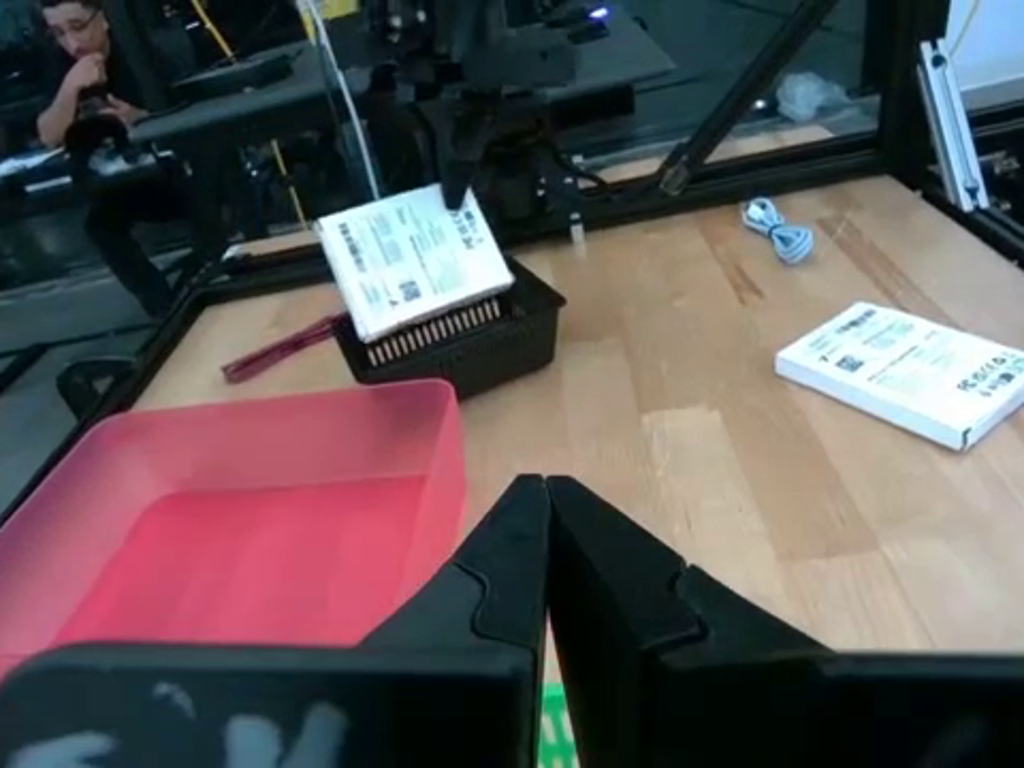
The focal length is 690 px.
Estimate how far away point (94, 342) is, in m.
2.88
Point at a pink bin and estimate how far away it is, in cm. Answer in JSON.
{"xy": [235, 521], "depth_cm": 44.9}
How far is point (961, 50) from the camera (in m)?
0.60
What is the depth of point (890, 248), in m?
0.55
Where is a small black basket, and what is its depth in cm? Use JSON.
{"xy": [481, 344], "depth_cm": 47.4}
